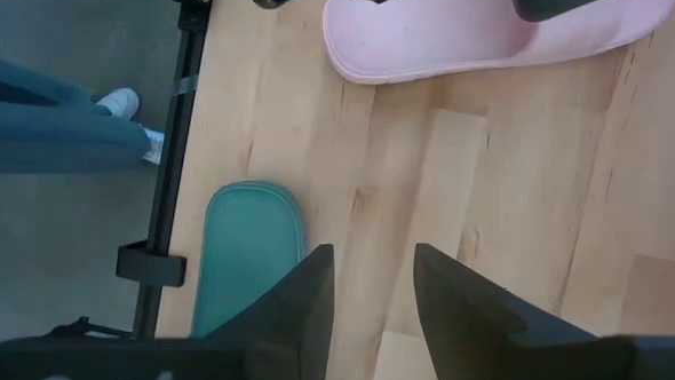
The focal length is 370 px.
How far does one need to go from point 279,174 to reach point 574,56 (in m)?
0.257

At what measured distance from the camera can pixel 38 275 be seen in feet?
3.919

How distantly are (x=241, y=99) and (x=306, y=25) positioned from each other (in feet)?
0.266

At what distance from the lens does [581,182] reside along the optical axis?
0.964 ft

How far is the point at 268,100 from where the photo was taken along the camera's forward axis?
314mm

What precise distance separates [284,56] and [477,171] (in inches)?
7.31

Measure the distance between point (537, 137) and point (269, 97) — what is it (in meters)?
0.222

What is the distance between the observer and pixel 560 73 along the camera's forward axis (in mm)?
293

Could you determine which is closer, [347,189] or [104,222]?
[347,189]

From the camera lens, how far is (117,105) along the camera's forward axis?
1111mm

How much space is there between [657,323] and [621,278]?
0.151ft

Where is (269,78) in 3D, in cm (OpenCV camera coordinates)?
(-5.7, -9.3, 31.4)

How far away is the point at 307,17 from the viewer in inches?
12.20

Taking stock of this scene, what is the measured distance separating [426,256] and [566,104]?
10.52 inches

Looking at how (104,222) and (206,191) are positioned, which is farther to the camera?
(104,222)

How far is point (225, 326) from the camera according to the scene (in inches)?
2.42

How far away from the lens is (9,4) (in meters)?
1.203

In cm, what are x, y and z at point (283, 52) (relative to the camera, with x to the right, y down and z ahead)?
(-4.5, -11.5, 31.2)

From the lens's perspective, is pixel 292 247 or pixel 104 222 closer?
pixel 292 247

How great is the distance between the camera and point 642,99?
28.8cm

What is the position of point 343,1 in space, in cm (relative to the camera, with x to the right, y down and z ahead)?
(0.5, -15.5, 30.6)
